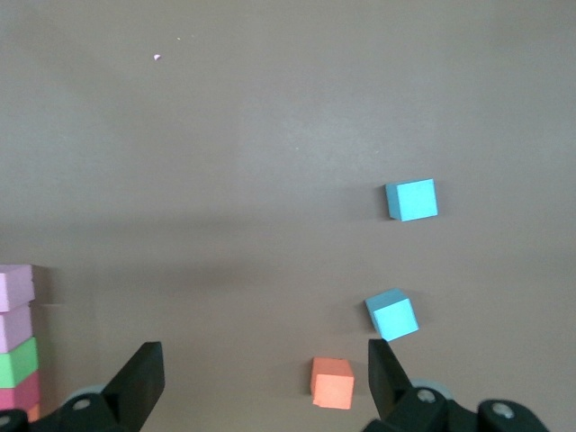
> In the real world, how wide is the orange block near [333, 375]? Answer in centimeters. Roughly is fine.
Approximately 7 centimeters.
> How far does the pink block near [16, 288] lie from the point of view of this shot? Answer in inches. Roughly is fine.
Approximately 22 inches.
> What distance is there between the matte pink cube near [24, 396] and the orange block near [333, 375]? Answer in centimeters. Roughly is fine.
Approximately 52 centimeters.
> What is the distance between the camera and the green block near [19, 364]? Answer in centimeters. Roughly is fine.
Approximately 57 centimeters.
